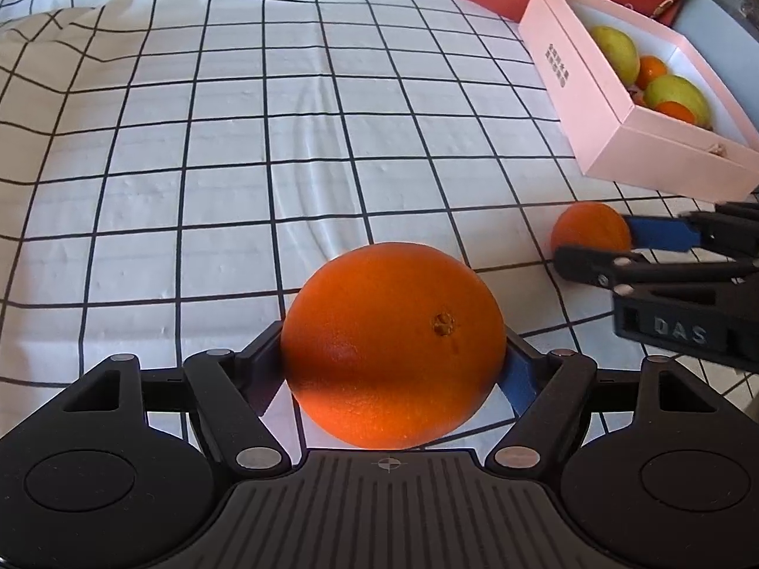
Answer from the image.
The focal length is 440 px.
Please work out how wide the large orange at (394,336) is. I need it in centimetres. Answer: I'd say 6.1 cm.
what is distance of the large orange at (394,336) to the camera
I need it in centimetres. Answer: The depth is 10.4 cm.
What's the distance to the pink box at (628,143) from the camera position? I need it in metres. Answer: The pink box at (628,143) sits about 0.257 m away.
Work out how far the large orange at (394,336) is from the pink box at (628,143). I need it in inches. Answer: Just about 9.3 in.
